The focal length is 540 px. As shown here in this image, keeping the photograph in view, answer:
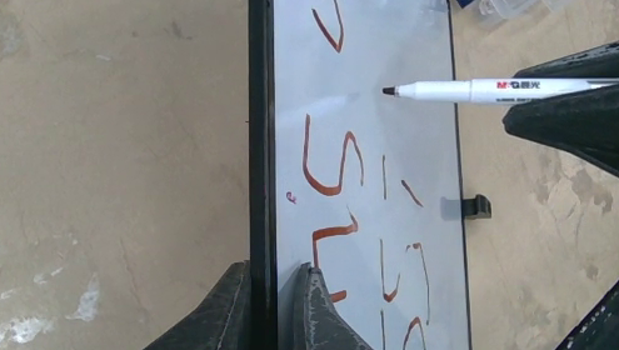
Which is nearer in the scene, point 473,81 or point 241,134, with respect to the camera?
point 473,81

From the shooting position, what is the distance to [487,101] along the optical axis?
0.666 feet

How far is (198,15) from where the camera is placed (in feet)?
1.24

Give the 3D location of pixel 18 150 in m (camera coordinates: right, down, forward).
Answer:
(-0.179, -0.015, 0.327)

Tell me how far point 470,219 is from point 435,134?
0.13m

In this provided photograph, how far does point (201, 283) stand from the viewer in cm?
35.0

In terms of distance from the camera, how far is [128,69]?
35.7cm

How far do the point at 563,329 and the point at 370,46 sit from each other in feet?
1.11

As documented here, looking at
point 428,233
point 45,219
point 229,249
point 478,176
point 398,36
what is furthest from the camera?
point 478,176

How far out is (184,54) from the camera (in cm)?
37.1

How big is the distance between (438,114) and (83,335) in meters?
0.25

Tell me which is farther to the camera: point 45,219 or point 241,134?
point 241,134

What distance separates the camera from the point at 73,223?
33.0 centimetres

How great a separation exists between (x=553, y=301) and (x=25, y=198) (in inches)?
15.83

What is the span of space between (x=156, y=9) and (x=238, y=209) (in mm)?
148

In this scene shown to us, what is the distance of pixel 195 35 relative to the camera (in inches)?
14.80

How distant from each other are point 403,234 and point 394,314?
0.04 m

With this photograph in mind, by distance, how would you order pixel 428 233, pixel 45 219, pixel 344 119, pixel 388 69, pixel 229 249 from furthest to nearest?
pixel 229 249 → pixel 45 219 → pixel 428 233 → pixel 388 69 → pixel 344 119

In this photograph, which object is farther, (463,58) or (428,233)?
(463,58)

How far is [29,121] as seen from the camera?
332 millimetres

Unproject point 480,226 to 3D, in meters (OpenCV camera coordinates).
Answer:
(0.136, 0.041, 0.427)

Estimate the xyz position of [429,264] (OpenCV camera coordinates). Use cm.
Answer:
(6.3, 4.7, 28.0)

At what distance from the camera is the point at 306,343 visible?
90mm
